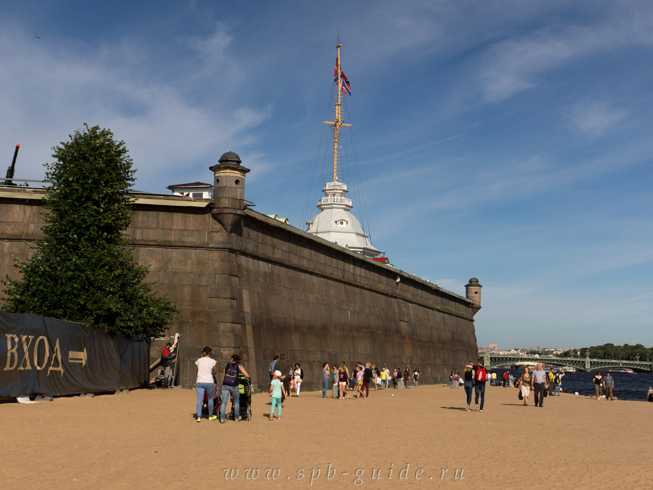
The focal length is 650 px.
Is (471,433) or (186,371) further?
(186,371)

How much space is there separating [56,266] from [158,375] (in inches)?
210

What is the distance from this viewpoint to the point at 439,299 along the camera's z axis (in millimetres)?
52738

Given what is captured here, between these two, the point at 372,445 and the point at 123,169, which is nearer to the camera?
the point at 372,445

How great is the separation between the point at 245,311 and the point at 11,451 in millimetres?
15362

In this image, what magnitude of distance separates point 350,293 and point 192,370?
547 inches

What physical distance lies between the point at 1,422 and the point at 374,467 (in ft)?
24.1

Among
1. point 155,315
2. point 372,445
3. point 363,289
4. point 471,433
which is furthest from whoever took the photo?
point 363,289

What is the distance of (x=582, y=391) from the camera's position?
7064 cm

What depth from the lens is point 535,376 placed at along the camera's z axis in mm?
23041

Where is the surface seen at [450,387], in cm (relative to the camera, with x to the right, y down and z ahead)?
(805, 925, 4190)

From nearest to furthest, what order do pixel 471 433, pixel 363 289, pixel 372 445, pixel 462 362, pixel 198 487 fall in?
pixel 198 487
pixel 372 445
pixel 471 433
pixel 363 289
pixel 462 362

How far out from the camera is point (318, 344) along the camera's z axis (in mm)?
30513

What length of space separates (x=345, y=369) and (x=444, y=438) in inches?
484

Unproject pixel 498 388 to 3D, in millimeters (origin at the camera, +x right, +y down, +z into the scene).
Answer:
(11826, 9889, 44357)

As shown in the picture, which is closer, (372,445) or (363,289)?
(372,445)

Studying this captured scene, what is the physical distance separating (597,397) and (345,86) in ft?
143

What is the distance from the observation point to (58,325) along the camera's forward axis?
17.0 metres

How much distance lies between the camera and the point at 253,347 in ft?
80.7

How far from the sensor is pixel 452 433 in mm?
13484

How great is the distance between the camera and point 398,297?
43.1 meters

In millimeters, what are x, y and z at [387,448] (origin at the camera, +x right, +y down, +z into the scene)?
(1049, 3479, 11120)

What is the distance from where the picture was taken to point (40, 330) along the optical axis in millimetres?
16206
